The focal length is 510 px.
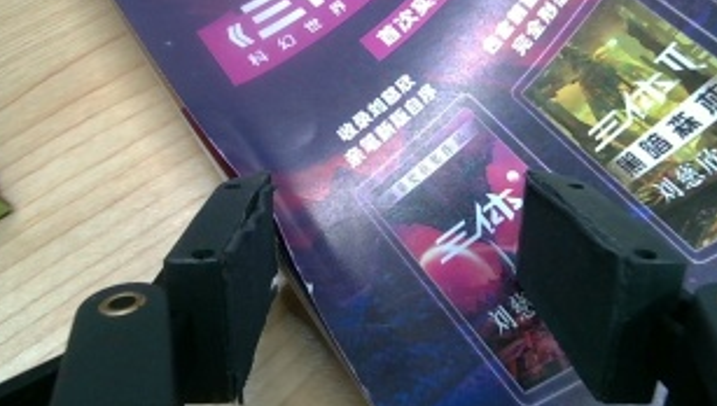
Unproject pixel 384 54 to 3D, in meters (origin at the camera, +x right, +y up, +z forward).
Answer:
(0.007, 0.038, 0.129)

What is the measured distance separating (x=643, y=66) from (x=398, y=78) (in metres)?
0.053

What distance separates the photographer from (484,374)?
0.088 metres

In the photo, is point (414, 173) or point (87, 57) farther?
point (87, 57)

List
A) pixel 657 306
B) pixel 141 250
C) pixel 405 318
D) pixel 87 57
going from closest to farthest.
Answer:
pixel 657 306 < pixel 405 318 < pixel 141 250 < pixel 87 57

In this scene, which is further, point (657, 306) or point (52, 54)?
point (52, 54)

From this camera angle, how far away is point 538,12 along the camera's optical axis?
0.129 meters

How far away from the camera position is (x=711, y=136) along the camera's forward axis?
0.349 feet

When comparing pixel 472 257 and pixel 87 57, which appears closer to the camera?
pixel 472 257

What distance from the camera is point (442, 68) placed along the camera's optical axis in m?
0.128

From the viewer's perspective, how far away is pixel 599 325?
0.069 metres

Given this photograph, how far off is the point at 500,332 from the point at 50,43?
15.1 cm

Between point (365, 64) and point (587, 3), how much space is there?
55 mm

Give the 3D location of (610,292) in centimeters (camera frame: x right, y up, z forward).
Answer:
(3.3, -1.2, 6.7)

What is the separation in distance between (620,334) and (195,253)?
5.7cm

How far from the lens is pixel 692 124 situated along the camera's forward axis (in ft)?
0.327

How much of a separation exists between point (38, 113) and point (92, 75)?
18 mm

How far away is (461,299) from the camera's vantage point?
95mm

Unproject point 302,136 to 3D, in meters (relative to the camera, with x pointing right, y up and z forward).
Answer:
(-0.012, 0.015, 0.112)

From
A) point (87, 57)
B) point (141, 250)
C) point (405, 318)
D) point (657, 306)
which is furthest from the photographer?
point (87, 57)

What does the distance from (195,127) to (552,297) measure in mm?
90

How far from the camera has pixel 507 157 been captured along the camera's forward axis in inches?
4.12

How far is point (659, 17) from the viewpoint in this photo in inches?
4.46
